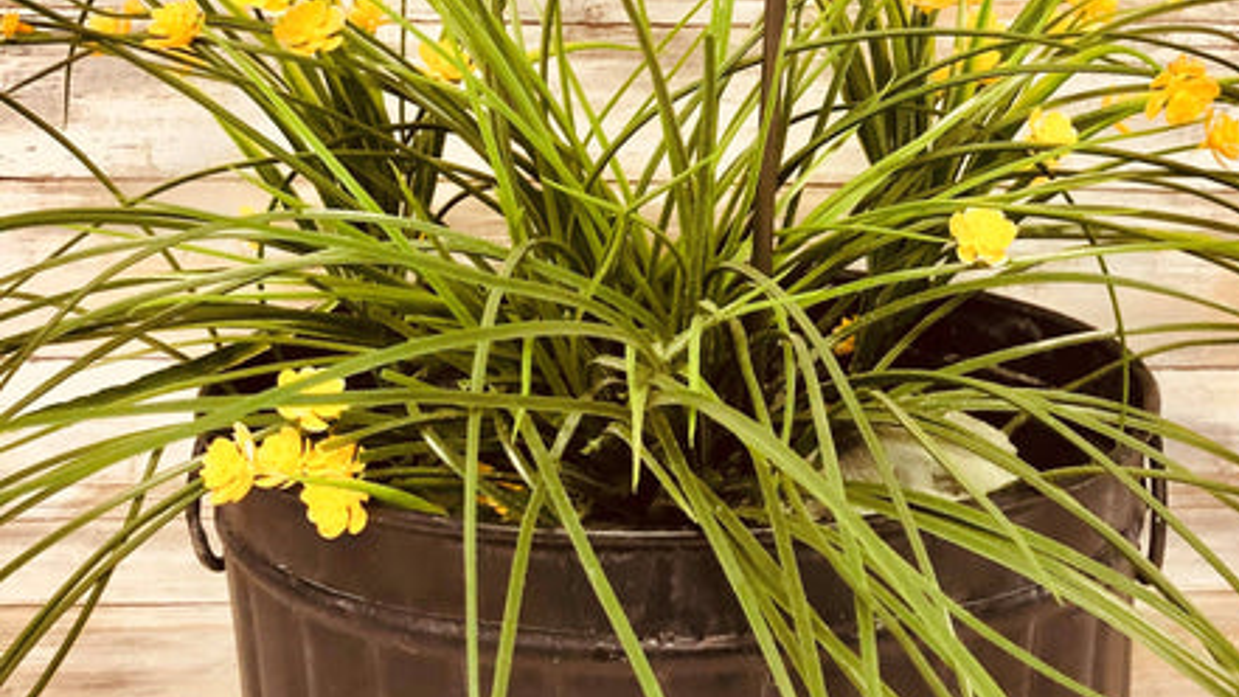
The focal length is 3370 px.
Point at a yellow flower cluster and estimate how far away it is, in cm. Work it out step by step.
Location: (296, 456)
Edges: (212, 439), (361, 476)
Size in pixels = sqrt((361 - 212)^2 + (476 - 439)^2) = 154 px
Real size: about 4.8 cm
Depth = focal length * real size / size in pixels = 3370 * 4.8 / 154 = 105.0 cm
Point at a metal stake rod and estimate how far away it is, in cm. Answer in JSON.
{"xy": [771, 60], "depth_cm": 111.9}
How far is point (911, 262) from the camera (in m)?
1.231
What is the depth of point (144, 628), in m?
1.465
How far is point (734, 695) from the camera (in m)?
1.112
